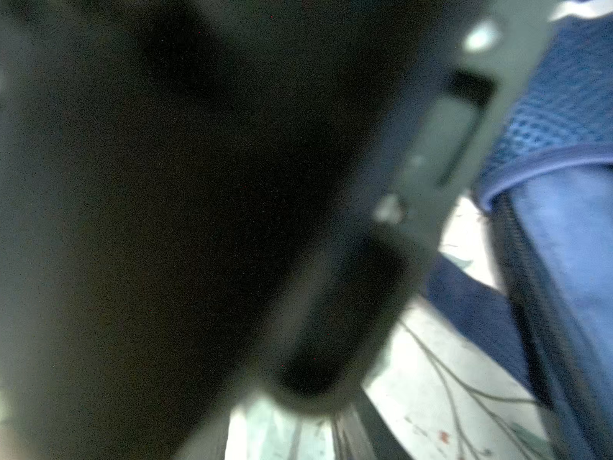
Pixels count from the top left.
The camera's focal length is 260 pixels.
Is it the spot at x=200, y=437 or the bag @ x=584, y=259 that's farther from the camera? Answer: the bag @ x=584, y=259
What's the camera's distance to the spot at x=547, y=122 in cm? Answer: around 9.5 cm
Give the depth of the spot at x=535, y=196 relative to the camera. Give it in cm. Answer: around 9.6 cm
